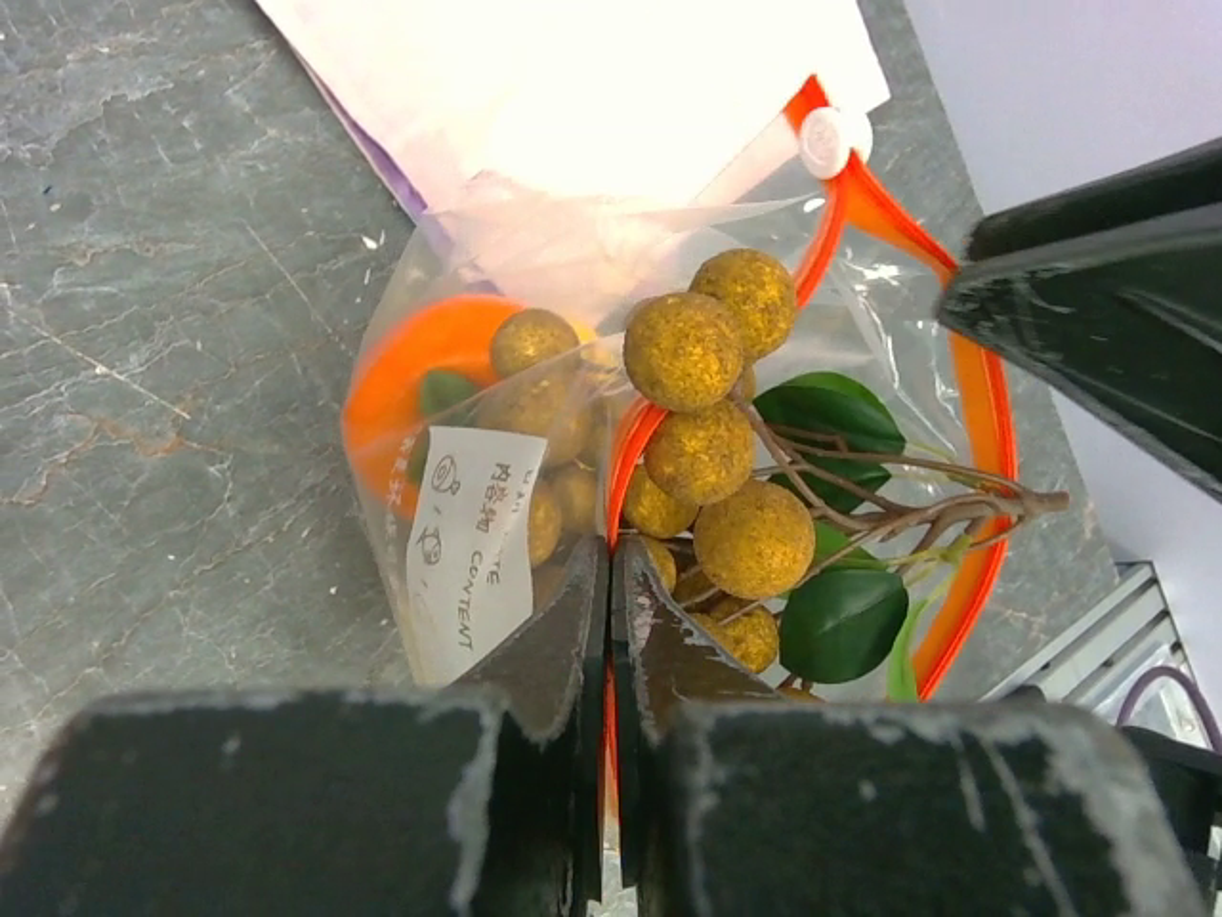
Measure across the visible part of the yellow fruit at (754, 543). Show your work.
Physical span ≈ 2.6 cm
Edge pixels: (707, 573), (806, 511)
Span in pixels = √((806 - 707)² + (573 - 511)²) = 117 px
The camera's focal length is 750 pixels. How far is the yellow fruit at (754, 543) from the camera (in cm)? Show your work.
Depth = focal length · physical span / span in pixels = 750 · 2.6 / 117 = 16.7 cm
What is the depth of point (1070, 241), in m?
0.154
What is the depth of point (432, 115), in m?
0.372
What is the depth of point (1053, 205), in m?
0.178
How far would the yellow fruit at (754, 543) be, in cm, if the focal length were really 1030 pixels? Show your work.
Depth = focal length · physical span / span in pixels = 1030 · 2.6 / 117 = 22.9 cm
